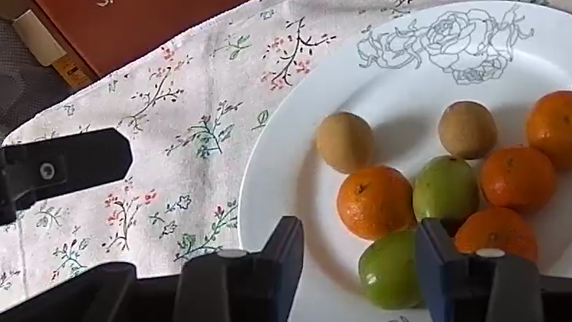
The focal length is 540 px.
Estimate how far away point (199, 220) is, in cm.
28.5
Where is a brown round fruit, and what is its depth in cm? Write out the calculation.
Position in the image: (467, 128)
Opposite edges: (438, 130), (496, 130)
Apparent size = 496 - 438 = 58 px
True size ≈ 2.6 cm
Depth = focal length * true size / apparent size = 540 * 2.6 / 58 = 24.2 cm
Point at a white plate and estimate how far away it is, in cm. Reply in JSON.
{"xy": [498, 53], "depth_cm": 27.4}
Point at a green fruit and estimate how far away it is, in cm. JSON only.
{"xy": [387, 271], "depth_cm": 19.0}
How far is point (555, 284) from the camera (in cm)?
8.8
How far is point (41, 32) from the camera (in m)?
0.535
